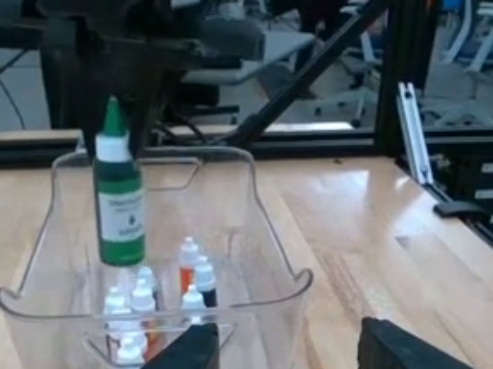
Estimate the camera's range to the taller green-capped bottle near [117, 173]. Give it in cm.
The depth of the taller green-capped bottle near [117, 173] is 36.6 centimeters.
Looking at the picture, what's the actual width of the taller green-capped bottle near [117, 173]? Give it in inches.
A gripper closing on the taller green-capped bottle near [117, 173] needs an opening of about 1.2 inches.
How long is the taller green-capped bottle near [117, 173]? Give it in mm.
The length of the taller green-capped bottle near [117, 173] is about 116 millimeters.
